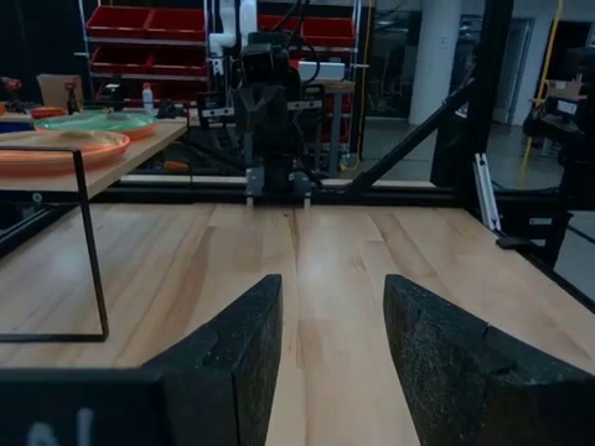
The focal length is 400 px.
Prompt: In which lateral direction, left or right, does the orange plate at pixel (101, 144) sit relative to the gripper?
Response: left

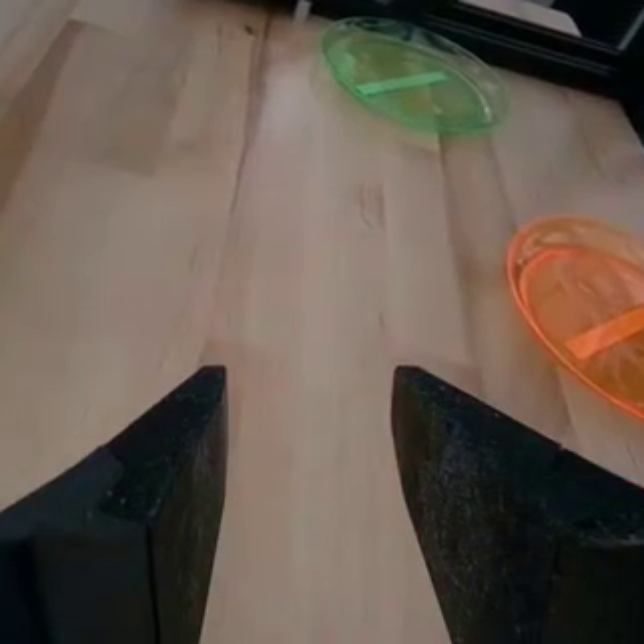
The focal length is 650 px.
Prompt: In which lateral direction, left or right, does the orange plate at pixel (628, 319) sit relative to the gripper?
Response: right

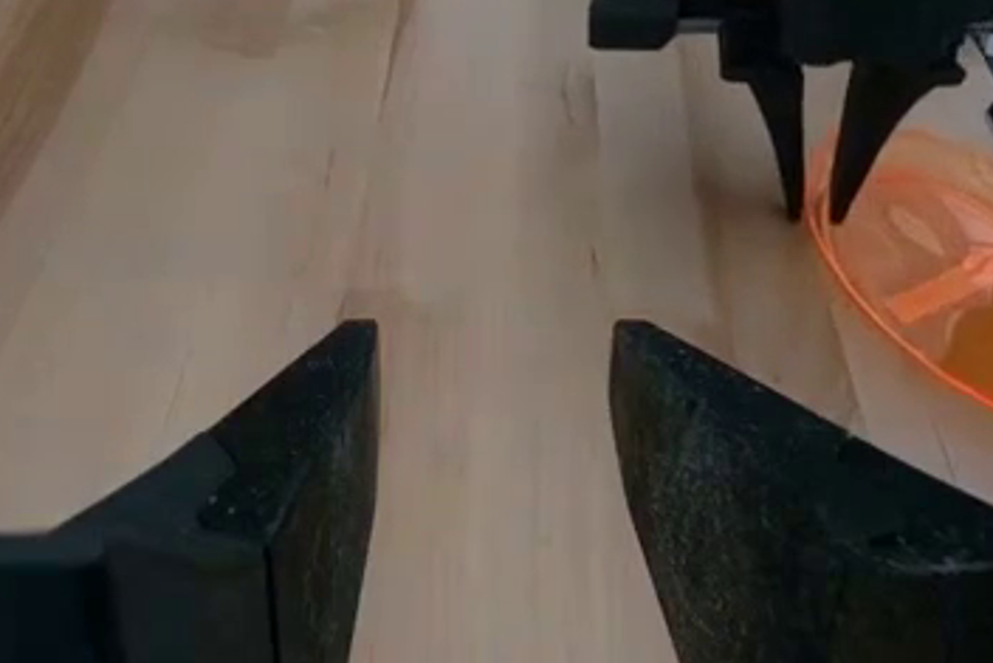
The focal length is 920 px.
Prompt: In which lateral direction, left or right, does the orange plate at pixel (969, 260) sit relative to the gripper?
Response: right

